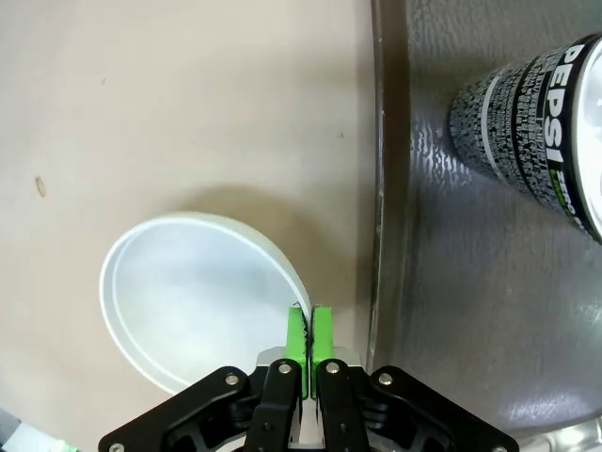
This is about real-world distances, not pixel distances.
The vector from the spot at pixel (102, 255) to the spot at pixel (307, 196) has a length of 5.8 inches.
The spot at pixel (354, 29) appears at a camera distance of 5.7 inches.
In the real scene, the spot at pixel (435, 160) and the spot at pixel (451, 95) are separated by 1.3 inches, point to point.
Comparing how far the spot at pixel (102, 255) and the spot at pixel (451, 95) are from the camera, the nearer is the spot at pixel (451, 95).
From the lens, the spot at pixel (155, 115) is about 6.8 inches away.
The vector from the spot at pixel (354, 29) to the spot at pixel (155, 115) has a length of 4.5 inches.
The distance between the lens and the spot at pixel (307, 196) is 6.9 inches.
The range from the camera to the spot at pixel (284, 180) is 6.9 inches.
